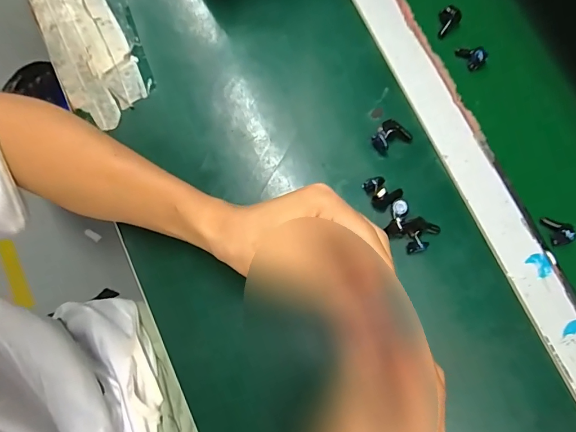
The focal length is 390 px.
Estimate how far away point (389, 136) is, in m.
0.35
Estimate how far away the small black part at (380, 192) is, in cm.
34.8
